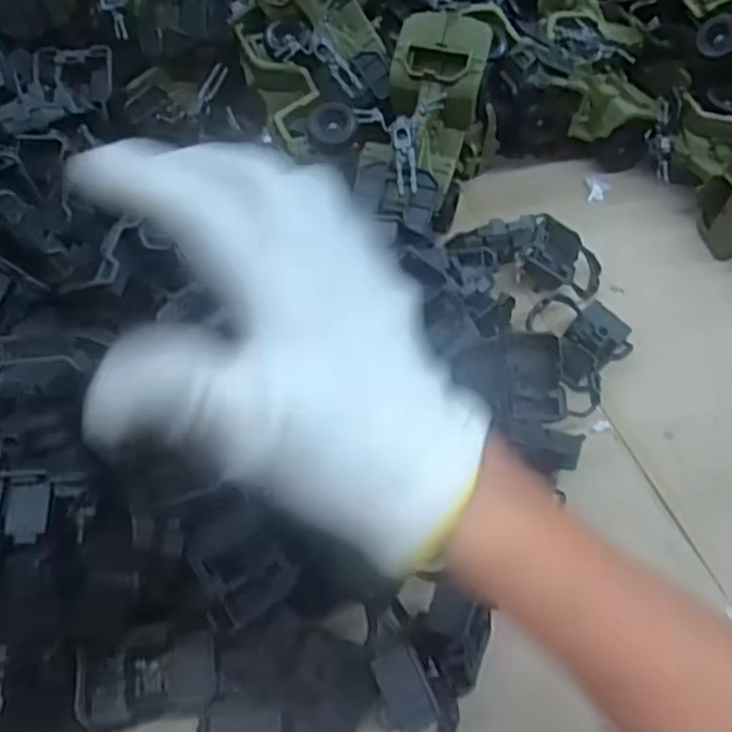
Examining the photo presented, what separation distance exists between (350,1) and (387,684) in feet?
1.866

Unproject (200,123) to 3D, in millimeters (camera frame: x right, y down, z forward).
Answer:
(-153, -225, 621)

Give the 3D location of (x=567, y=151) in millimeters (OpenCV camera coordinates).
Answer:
(209, -223, 695)

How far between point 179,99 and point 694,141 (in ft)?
1.613

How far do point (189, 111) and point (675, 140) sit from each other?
18.25 inches

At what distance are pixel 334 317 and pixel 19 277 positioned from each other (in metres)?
0.309

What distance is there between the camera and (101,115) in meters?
0.577

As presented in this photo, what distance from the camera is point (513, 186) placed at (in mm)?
677

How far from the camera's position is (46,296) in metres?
0.450

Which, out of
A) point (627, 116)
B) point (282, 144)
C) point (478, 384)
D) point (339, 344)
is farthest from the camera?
point (627, 116)

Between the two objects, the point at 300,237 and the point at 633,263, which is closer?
the point at 300,237

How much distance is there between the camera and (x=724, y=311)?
573 millimetres

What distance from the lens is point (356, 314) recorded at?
0.224 metres

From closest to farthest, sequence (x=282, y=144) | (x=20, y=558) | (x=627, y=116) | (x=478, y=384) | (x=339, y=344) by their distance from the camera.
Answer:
(x=339, y=344) → (x=20, y=558) → (x=478, y=384) → (x=282, y=144) → (x=627, y=116)

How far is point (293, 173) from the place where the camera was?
238 mm

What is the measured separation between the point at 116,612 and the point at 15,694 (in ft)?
0.204

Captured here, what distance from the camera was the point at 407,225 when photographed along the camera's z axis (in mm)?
535

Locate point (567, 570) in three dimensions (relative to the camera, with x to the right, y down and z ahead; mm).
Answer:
(72, 73, 247)

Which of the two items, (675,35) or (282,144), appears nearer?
(282,144)

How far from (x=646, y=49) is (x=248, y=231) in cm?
68.6

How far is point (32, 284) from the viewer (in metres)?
0.443

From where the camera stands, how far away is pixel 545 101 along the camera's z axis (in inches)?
24.03

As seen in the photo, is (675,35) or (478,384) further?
(675,35)
